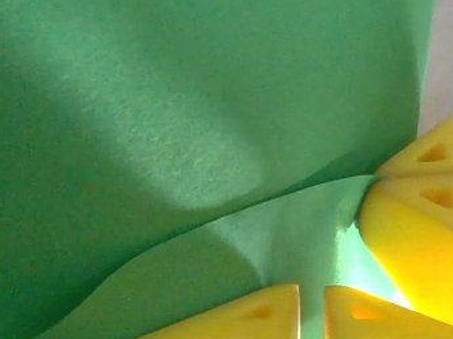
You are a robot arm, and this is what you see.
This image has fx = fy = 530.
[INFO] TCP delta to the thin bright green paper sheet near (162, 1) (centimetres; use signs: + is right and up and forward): -1.8, 5.7, -0.6
